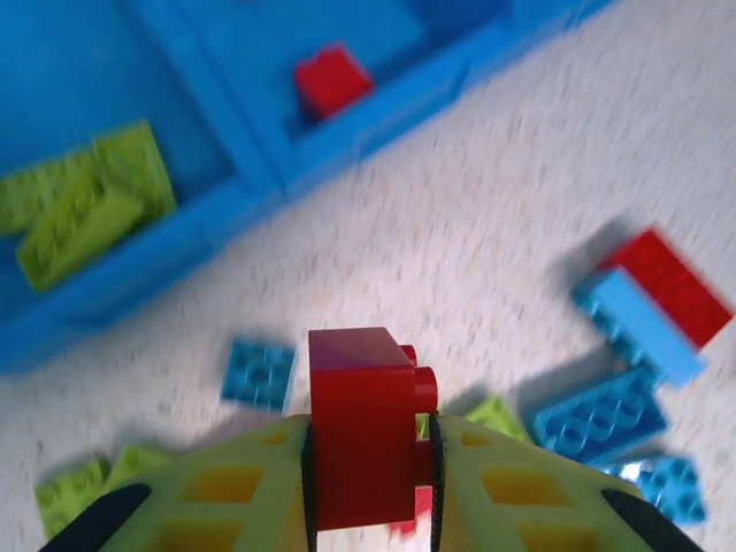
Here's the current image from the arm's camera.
What width must the gripper clear to close on the red brick near [362, 391]?
Answer:
20 millimetres
how long is the red brick near [362, 391]
Answer:
44 millimetres
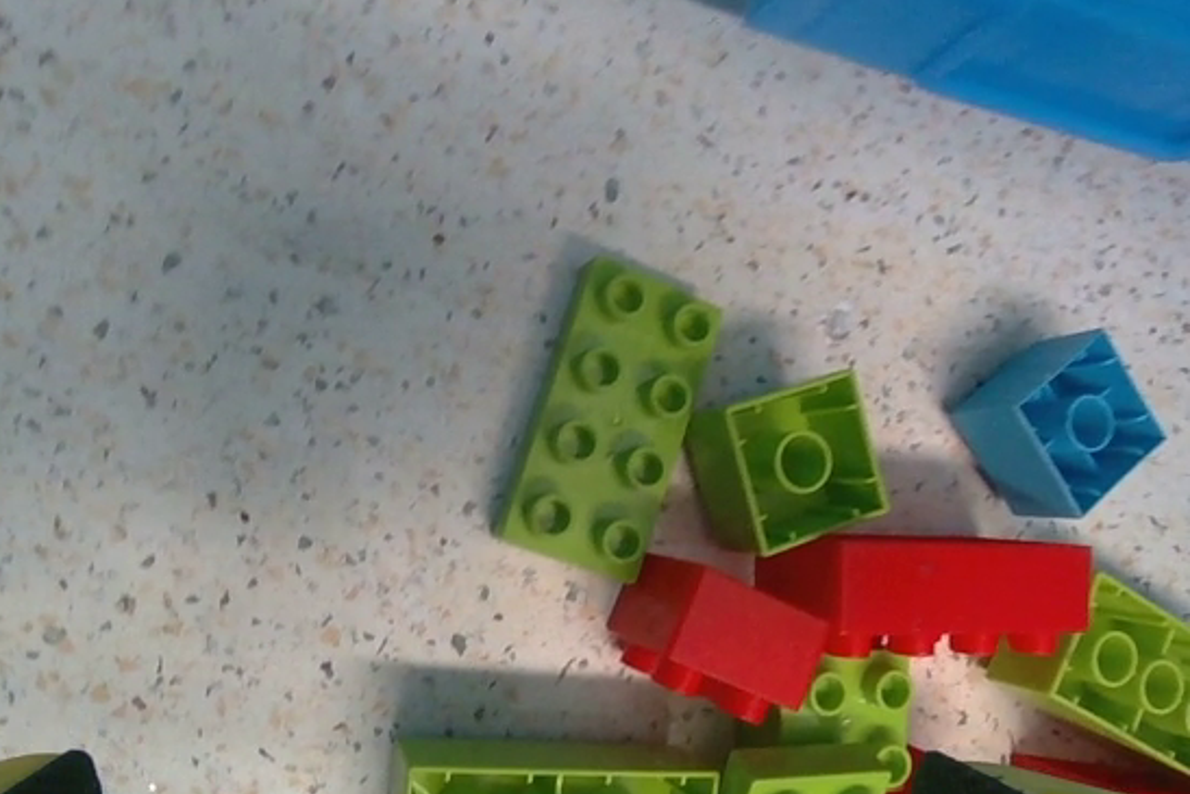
What width must the gripper clear to close on the lime green brick near [610, 416]?
Answer:
32 millimetres
how long is the lime green brick near [610, 416]
Answer:
64 millimetres
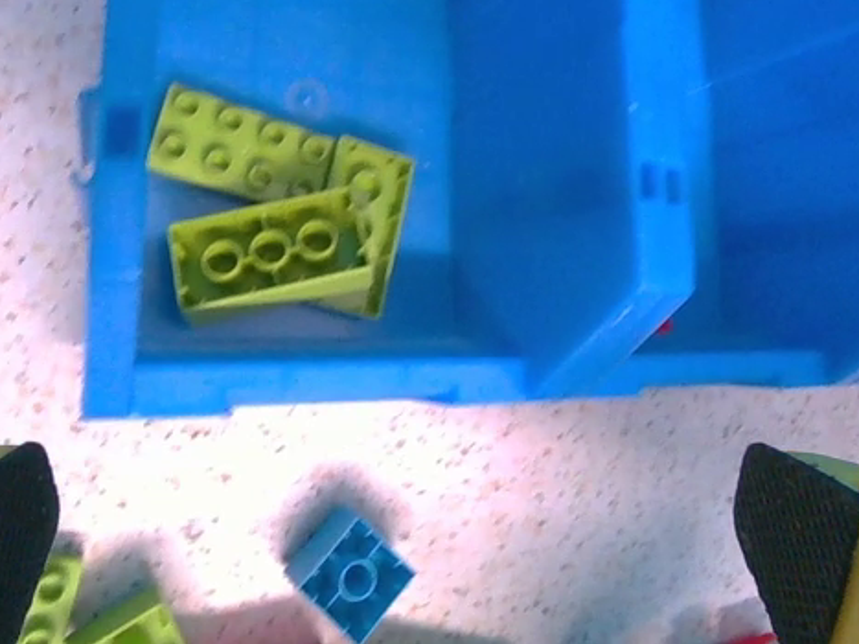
What width must the gripper clear to close on the small blue brick near [350, 575]?
Answer:
37 millimetres
